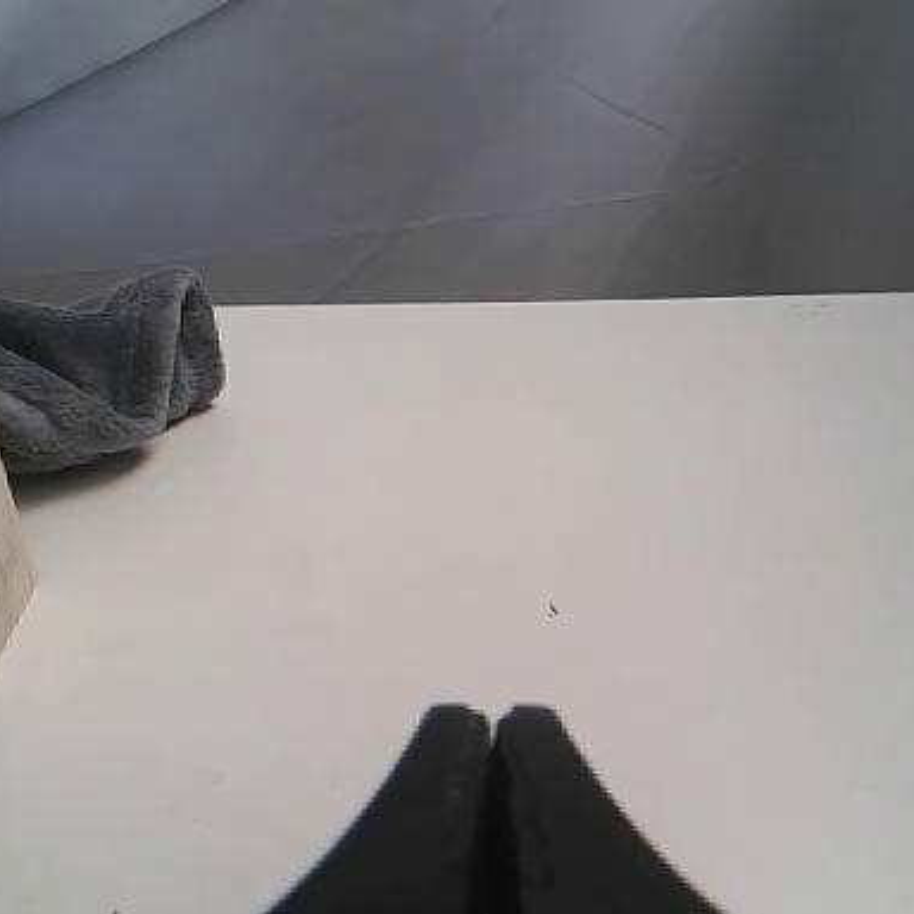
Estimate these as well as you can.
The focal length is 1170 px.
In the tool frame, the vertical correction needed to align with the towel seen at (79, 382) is 3.3 centimetres down.
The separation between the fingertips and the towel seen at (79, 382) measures 37.7 centimetres.
